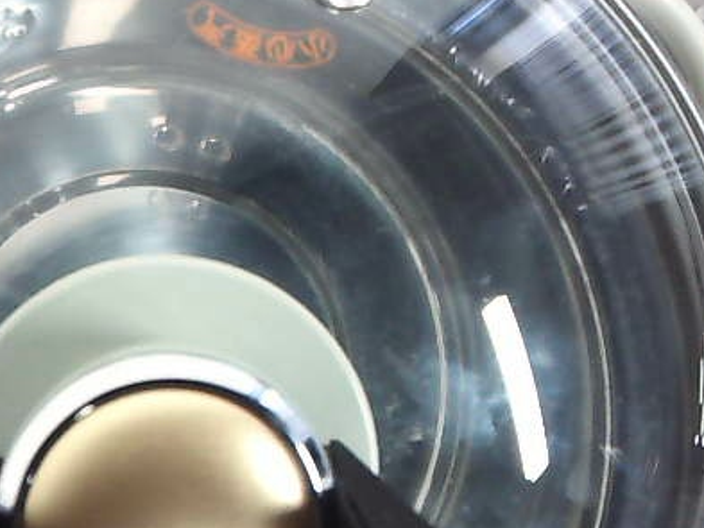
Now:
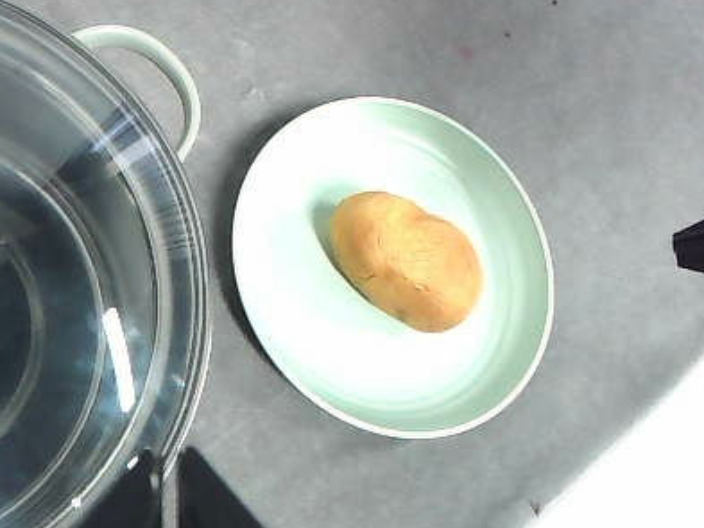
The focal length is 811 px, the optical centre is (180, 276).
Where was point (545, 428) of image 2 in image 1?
out of view
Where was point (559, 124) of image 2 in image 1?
out of view
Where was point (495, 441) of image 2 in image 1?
out of view
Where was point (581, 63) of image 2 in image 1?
out of view
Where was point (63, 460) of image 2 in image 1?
out of view
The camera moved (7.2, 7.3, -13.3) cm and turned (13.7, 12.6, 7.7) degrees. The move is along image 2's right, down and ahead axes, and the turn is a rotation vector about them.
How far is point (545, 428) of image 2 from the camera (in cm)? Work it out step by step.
Same point in image 1: out of view, so can't triangulate
Depth by eye ≈ 50.1 cm
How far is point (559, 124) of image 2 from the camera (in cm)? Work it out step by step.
Same point in image 1: out of view, so can't triangulate
Depth by eye ≈ 56.5 cm
